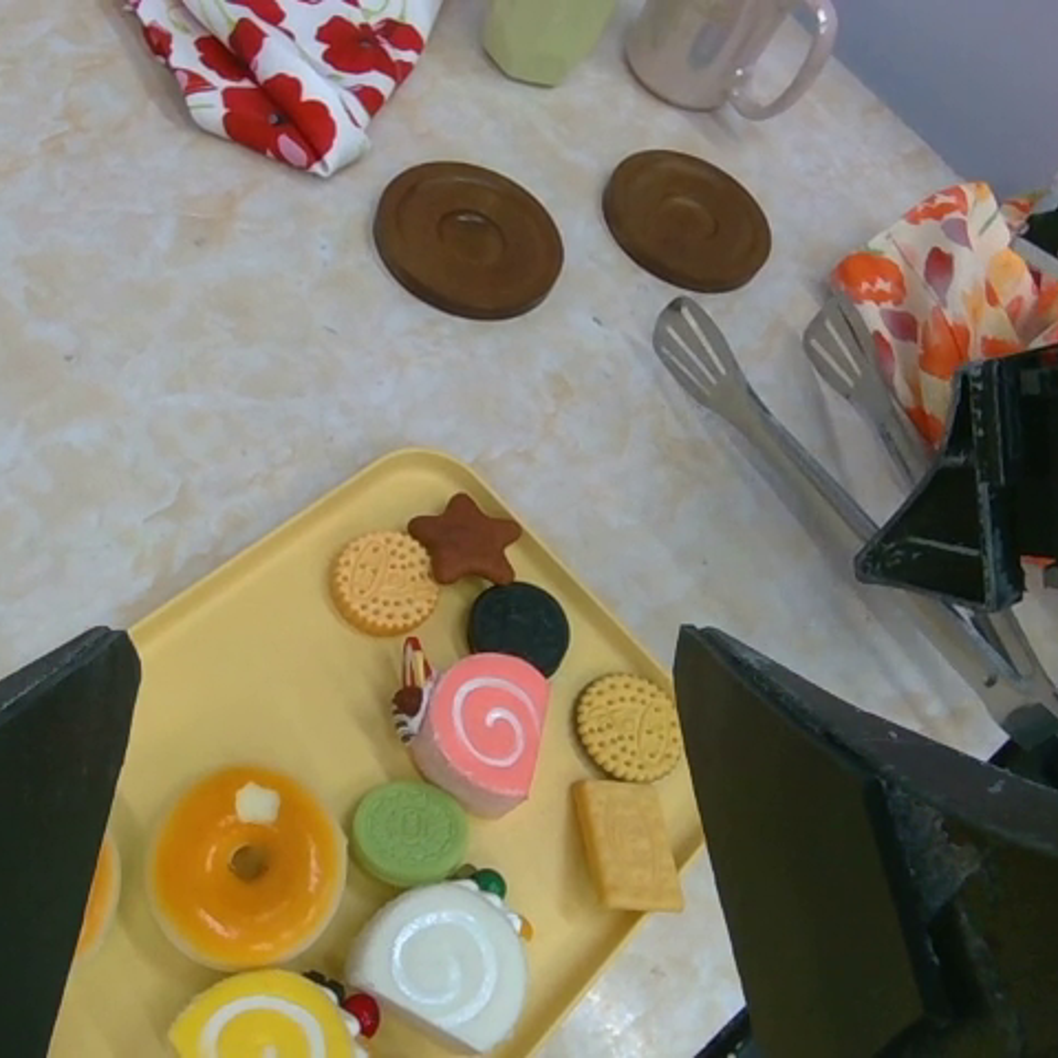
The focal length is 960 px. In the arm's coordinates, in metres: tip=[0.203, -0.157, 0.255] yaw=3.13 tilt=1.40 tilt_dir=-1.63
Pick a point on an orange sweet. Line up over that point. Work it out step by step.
Orange sweet: pixel (245, 876)
Where the gripper would land: (264, 884)
Offset right in the image ≈ -0.007 m
Offset up in the image ≈ 0.004 m
Image right, in the arm's axes = (cos(yaw), sin(yaw)) = (cos(3.13), sin(3.13)) = (-1.000, 0.012)
Image up, in the arm's axes = (-sin(yaw), cos(yaw)) = (-0.012, -1.000)
Move = offset right × image right + offset up × image up = -0.007 × (-1.000, 0.012) + 0.004 × (-0.012, -1.000) = (0.007, -0.004) m
New position = tip + move = (0.203, -0.157) + (0.007, -0.004) = (0.210, -0.161) m
Length of the move = √(0.007² + (-0.004)²) = 0.008 m
Lined up to begin with (within 0.02 m)? 0.008 < 0.02, so yes
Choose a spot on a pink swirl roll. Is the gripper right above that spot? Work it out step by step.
Pink swirl roll: pixel (486, 704)
Where the gripper would land: (264, 884)
Offset right in the image ≈ 0.082 m
Offset up in the image ≈ 0.071 m
Image right, in the arm's axes = (cos(yaw), sin(yaw)) = (cos(3.13), sin(3.13)) = (-1.000, 0.012)
Image up, in the arm's axes = (-sin(yaw), cos(yaw)) = (-0.012, -1.000)
Move = offset right × image right + offset up × image up = 0.082 × (-1.000, 0.012) + 0.071 × (-0.012, -1.000) = (-0.083, -0.070) m
New position = tip + move = (0.203, -0.157) + (-0.083, -0.070) = (0.120, -0.227) m
Length of the move = √((-0.083)² + (-0.070)²) = 0.109 m
Lined up (within 0.02 m)? 0.109 ≥ 0.02, so no
